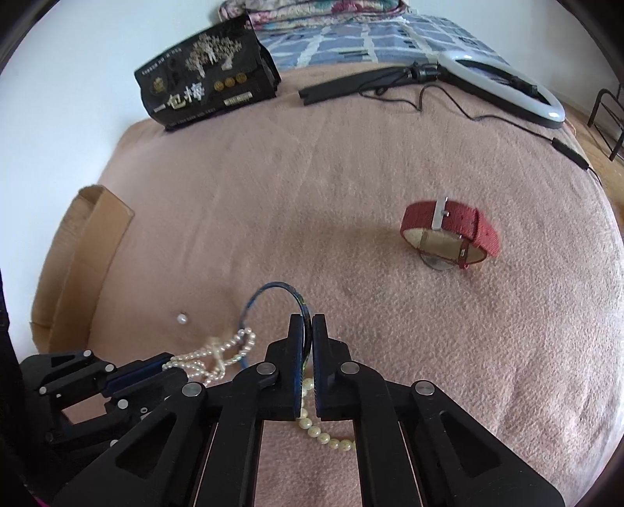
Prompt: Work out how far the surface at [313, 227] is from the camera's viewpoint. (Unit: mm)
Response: approximately 185mm

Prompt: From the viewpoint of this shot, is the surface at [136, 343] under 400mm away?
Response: yes

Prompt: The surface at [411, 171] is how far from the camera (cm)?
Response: approximately 18.6cm

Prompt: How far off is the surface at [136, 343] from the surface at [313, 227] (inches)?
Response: approximately 8.0in

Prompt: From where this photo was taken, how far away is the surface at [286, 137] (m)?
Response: approximately 0.247m

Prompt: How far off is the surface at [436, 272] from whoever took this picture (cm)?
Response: approximately 14.6cm

